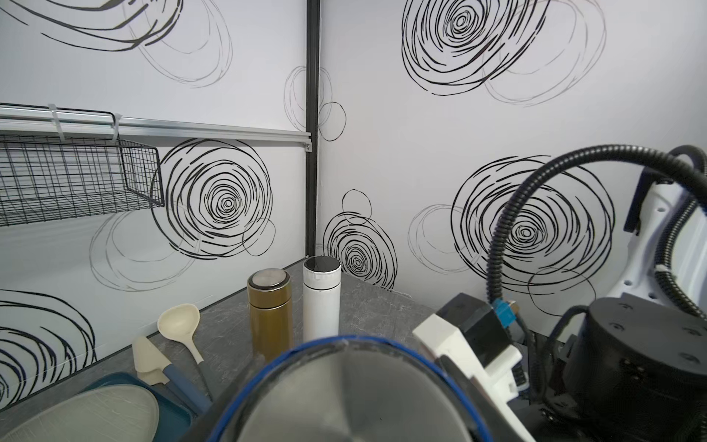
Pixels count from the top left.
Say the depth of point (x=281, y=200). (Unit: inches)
~32.8 in

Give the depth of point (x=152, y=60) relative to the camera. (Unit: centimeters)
~48.7 cm

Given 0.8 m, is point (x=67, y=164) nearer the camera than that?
yes

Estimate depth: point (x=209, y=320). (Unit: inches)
~23.7 in

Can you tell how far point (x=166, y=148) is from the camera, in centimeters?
~54.2 cm

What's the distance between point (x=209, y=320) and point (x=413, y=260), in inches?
~22.6 in

